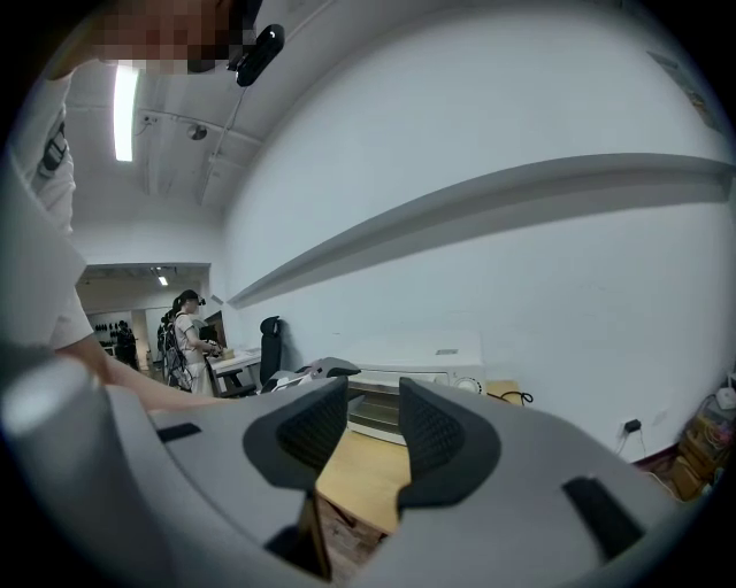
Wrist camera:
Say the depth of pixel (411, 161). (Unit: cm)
around 57.3 cm

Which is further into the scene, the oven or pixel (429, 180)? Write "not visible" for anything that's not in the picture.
pixel (429, 180)

